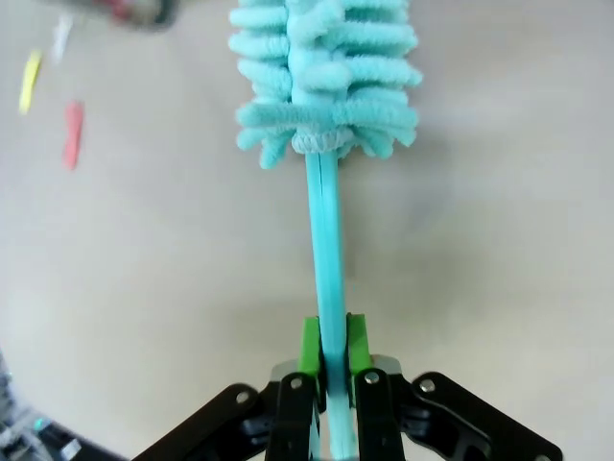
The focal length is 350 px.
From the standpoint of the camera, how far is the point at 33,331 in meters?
0.282

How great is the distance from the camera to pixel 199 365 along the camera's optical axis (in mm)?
225

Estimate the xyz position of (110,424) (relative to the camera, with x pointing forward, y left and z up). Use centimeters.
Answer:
(28.1, 20.6, -19.4)

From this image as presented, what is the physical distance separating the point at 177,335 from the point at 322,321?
14.2 cm

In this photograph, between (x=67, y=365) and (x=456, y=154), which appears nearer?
(x=456, y=154)

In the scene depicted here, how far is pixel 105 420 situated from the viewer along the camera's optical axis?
281mm

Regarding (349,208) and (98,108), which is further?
(98,108)

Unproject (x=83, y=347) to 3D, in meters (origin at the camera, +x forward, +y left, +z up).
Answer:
(0.258, 0.206, -0.100)

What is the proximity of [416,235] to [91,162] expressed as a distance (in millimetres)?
218

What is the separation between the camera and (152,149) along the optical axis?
195 millimetres

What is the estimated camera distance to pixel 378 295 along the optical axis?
0.184 metres

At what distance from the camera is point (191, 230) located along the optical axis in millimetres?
201

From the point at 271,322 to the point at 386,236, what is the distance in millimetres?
84

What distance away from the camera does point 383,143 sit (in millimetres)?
134

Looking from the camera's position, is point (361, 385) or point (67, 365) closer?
point (361, 385)

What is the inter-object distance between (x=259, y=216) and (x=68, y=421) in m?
0.380

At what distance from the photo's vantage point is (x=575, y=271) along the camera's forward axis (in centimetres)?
15.5

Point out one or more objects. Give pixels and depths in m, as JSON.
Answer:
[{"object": "teal chenille duster", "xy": [326, 77], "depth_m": 0.114}]
